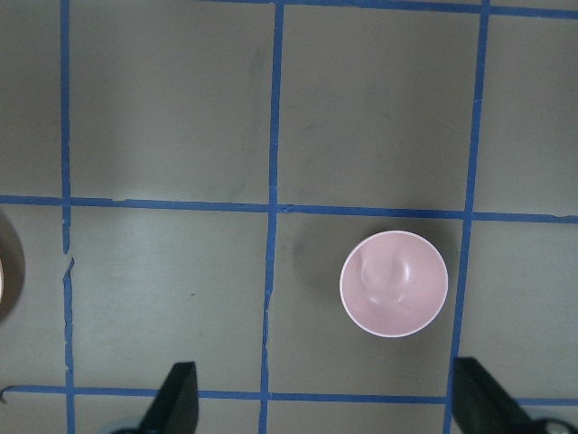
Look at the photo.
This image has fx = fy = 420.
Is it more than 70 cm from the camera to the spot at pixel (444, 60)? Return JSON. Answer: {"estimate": false}
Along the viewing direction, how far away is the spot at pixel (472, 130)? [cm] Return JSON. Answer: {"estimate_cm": 49}
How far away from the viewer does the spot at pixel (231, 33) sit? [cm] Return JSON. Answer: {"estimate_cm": 48}
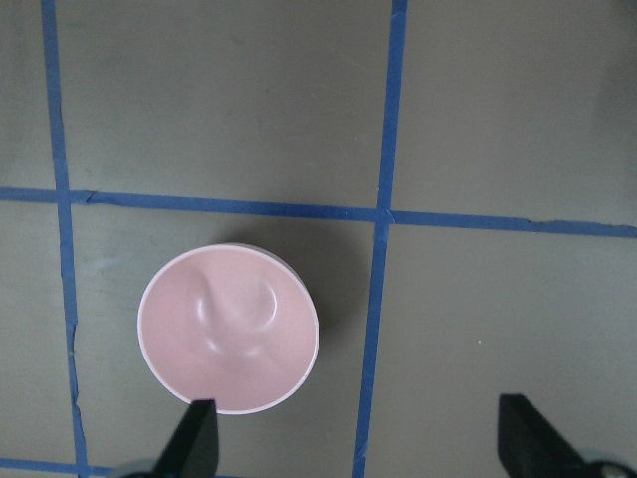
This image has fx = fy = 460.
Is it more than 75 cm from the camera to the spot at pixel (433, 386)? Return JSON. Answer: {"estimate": false}
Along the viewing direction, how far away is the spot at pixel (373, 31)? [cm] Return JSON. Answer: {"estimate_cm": 31}
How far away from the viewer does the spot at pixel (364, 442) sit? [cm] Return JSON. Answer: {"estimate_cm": 38}
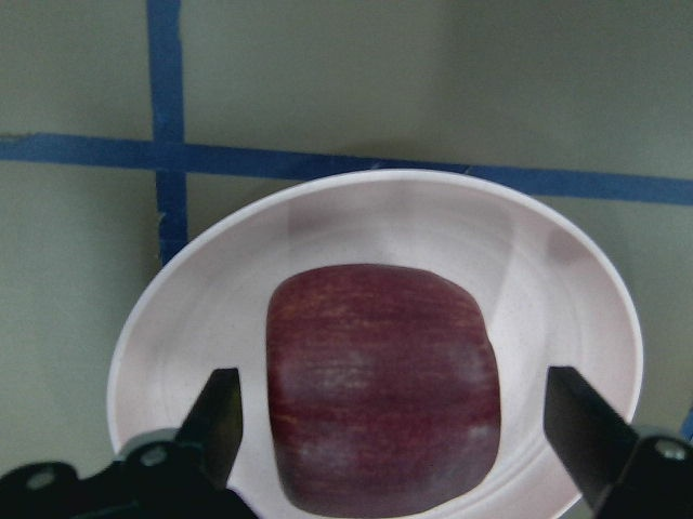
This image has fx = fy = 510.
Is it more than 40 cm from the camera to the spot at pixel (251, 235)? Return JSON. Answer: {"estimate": false}
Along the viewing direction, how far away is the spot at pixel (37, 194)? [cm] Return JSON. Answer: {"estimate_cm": 17}
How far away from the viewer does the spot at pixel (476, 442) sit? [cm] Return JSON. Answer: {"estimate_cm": 13}
